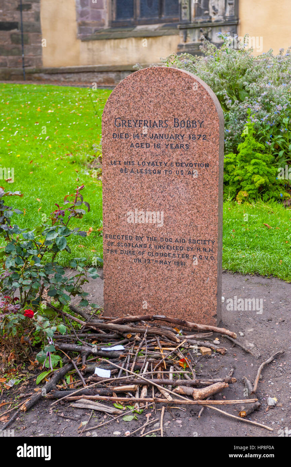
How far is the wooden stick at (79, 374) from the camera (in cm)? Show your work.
Edge pixels: (71, 359), (85, 385)
Actual size ≈ 20.3 cm
Size in the image = √((85 - 71)² + (385 - 359)²) = 30 px
Focal length ≈ 440 px
Depth = focal length · actual size / size in the image = 440 · 20.3 / 30 = 297.7 cm
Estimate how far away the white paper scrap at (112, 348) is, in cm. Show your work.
Edge pixels: (100, 349), (124, 347)
Actual size ≈ 17.2 cm
Size in the image = √((124 - 100)² + (349 - 347)²) = 24 px
Depth = focal length · actual size / size in the image = 440 · 17.2 / 24 = 315.3 cm
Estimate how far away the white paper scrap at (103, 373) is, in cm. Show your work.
Edge pixels: (94, 371), (110, 374)
Actual size ≈ 11.5 cm
Size in the image = √((110 - 94)² + (374 - 371)²) = 16 px
Depth = focal length · actual size / size in the image = 440 · 11.5 / 16 = 316.2 cm
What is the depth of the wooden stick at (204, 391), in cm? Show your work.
Edge pixels: (172, 391), (228, 386)
Actual size ≈ 36.0 cm
Size in the image = √((228 - 172)² + (391 - 386)²) = 56 px
Depth = focal length · actual size / size in the image = 440 · 36.0 / 56 = 282.9 cm
